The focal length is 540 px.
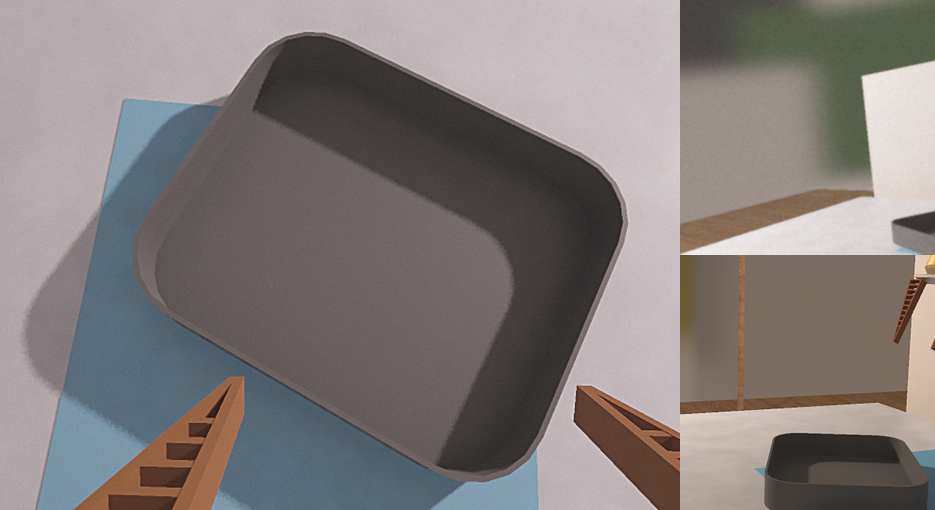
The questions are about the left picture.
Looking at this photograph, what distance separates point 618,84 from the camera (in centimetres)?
42.2

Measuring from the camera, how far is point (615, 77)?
423 millimetres

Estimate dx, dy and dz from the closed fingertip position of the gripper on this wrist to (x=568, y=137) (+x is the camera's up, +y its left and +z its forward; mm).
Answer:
(123, -148, 263)

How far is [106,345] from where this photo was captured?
1.112 feet

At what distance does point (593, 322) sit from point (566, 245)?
0.053 m

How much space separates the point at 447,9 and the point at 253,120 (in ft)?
0.594

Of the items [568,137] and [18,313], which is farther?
[568,137]

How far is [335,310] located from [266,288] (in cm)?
4.7

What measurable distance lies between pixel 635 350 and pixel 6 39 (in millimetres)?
499

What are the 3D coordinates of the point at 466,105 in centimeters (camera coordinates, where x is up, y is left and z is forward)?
(9.9, -8.3, 36.2)

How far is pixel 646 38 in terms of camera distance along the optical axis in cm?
43.5

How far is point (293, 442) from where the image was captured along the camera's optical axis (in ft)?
1.084

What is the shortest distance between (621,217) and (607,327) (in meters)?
0.074

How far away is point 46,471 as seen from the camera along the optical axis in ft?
1.034

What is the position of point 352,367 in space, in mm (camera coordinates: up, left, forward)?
(-71, -7, 343)

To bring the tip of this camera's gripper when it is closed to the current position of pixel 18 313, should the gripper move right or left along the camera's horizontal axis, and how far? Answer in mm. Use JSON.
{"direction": "left", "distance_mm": 226}

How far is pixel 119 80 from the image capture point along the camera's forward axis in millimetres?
396

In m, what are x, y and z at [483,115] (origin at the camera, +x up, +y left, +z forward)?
(0.091, -0.094, 0.364)

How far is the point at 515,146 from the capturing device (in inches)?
14.75

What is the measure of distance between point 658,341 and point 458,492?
0.542 ft

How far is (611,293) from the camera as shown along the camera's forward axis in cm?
37.3
